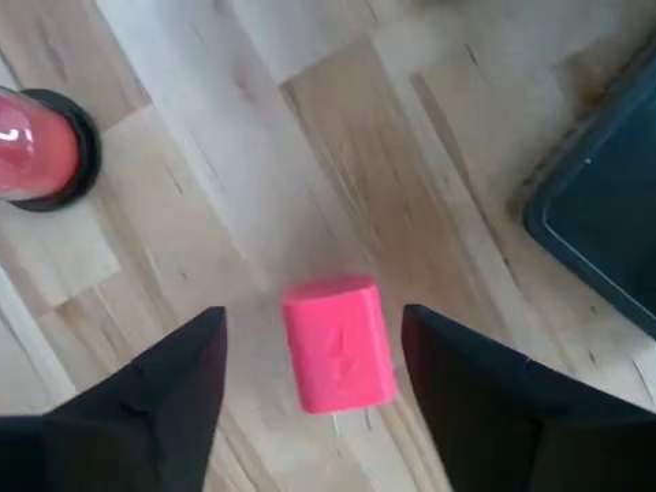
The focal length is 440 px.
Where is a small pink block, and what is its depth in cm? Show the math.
Position in the image: (340, 343)
Edges: (289, 353), (387, 335)
Size in pixels = √((387 - 289)² + (353 - 335)²) = 100 px
True size ≈ 3.3 cm
Depth = focal length × true size / size in pixels = 440 × 3.3 / 100 = 14.5 cm
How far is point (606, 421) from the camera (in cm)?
5.0
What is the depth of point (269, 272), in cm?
17.5
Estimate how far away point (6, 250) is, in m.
0.178
